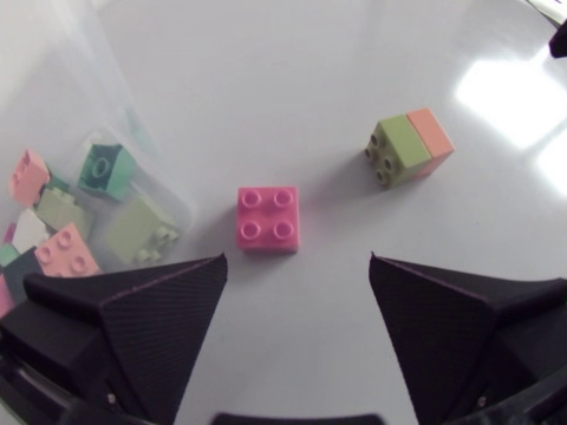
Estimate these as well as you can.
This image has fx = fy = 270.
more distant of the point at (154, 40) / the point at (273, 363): The point at (154, 40)
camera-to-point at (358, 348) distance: 13cm
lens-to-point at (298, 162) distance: 16cm
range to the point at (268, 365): 13cm
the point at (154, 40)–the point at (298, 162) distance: 20cm
